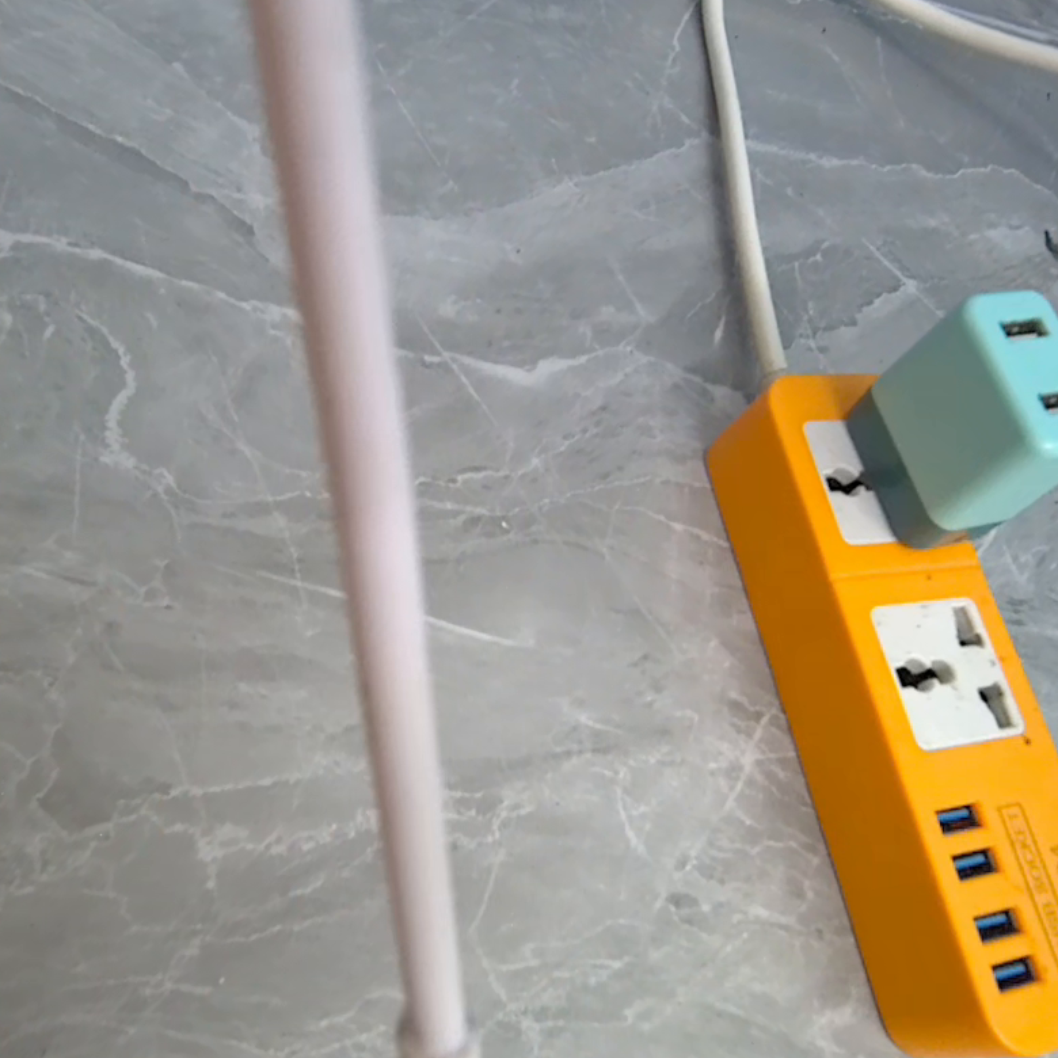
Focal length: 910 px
Which vertical line of a 3x3 composition grid lies farther from the teal charger block near (981, 418): left or right? Answer in JSON.
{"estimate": "left"}
Should the camera swing left or right to carry the power strip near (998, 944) away from the centre of the view? Answer in JSON.
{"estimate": "left"}
